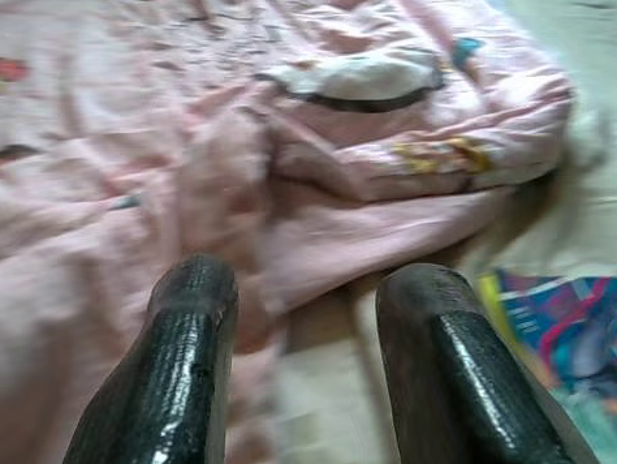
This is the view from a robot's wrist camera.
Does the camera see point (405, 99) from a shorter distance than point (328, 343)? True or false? False
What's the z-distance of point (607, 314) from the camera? The depth is 36.1 cm.
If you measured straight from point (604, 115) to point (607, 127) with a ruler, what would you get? Somewhere around 2.4 cm.
